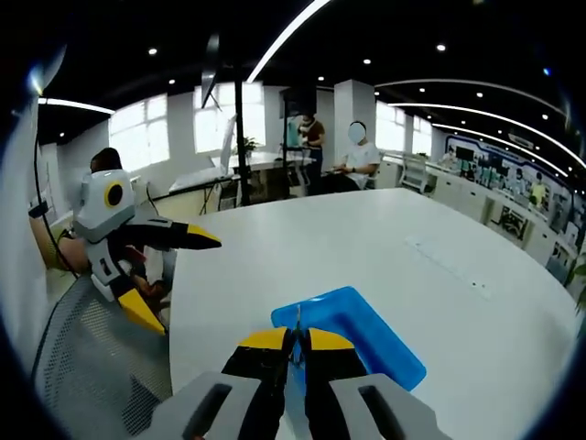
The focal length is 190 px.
Operator: How far does the point at <301, 145> lie from the point of view of this shot? Use a full sentence.
Robot: The range from the camera to the point at <301, 145> is 1.73 m.
Operator: So is the container at <366, 345> further from the camera than 0.3 m, would you say? Yes or no? Write "skip" for anything that's not in the picture.
Robot: no
